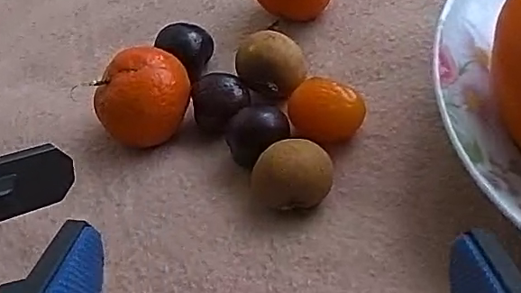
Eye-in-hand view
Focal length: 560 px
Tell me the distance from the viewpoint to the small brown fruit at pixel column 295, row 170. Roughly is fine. 18 centimetres
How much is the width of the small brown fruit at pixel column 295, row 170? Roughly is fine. 3 centimetres
